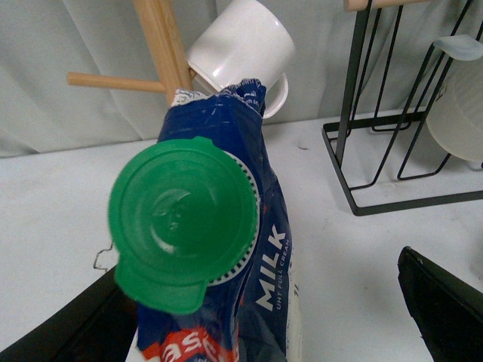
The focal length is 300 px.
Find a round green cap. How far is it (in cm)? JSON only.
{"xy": [183, 207], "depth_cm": 5.8}
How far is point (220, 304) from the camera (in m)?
0.07
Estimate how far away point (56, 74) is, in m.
0.30
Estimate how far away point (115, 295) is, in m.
0.07
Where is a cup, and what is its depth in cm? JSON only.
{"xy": [245, 44], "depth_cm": 21.1}
